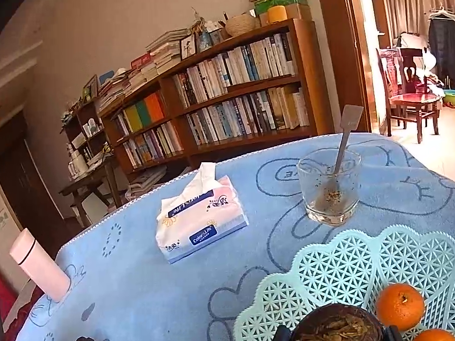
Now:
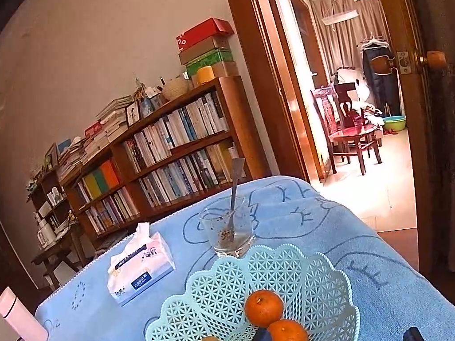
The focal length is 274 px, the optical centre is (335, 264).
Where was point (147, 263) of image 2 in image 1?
[213, 214]
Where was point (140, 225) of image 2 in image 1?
[204, 165]
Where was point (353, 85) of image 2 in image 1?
[419, 52]
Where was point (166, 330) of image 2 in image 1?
[260, 321]
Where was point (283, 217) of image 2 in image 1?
[391, 186]
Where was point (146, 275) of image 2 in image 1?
[210, 228]
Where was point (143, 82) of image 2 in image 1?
[203, 15]
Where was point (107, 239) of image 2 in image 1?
[144, 173]
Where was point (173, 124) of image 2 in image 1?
[233, 61]
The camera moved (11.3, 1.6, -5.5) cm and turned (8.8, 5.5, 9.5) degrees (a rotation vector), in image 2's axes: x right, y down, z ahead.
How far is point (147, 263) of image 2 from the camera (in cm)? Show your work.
Same point in image 1: (213, 214)
Lens distortion: too large to triangulate
Depth: about 36.6 cm
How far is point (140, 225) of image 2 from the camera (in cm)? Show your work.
Same point in image 1: (204, 165)
Lens distortion: too large to triangulate
Depth: about 40.9 cm
